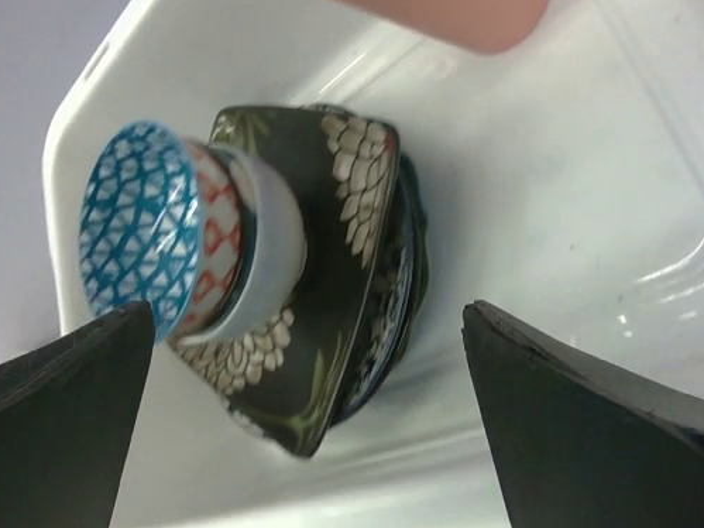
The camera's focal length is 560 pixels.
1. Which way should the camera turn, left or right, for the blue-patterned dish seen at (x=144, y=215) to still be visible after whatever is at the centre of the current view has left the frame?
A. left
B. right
A
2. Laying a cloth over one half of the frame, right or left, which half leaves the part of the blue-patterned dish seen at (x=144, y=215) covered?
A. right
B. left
B
